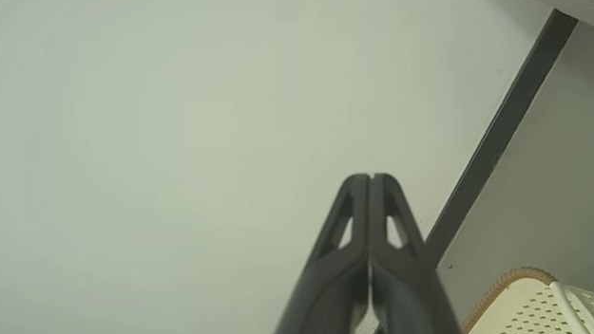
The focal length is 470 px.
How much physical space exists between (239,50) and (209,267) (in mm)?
383

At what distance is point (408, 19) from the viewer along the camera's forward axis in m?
0.62

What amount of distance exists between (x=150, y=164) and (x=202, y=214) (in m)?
0.11

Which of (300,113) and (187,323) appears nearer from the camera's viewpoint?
(300,113)

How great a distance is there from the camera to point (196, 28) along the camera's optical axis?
2.006 ft

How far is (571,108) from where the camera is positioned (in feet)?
2.00

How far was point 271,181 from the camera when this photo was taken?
0.75m

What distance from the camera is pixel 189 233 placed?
790mm

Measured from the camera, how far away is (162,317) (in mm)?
884

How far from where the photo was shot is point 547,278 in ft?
1.39

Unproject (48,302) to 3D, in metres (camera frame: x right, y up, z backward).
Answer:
(-0.396, -0.220, -0.836)

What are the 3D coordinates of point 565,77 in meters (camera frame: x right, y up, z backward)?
(0.392, 0.134, -0.632)

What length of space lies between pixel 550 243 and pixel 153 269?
2.050ft

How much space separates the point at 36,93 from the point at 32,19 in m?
0.09

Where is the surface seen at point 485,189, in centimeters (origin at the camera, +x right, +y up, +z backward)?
(32.4, -3.8, -77.1)

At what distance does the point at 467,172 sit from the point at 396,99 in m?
0.19

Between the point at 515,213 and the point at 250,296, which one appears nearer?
the point at 515,213

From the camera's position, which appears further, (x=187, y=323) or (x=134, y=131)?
(x=187, y=323)

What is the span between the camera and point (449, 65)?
658 millimetres

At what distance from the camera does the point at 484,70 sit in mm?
664

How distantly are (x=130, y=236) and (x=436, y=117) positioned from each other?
50.8 centimetres
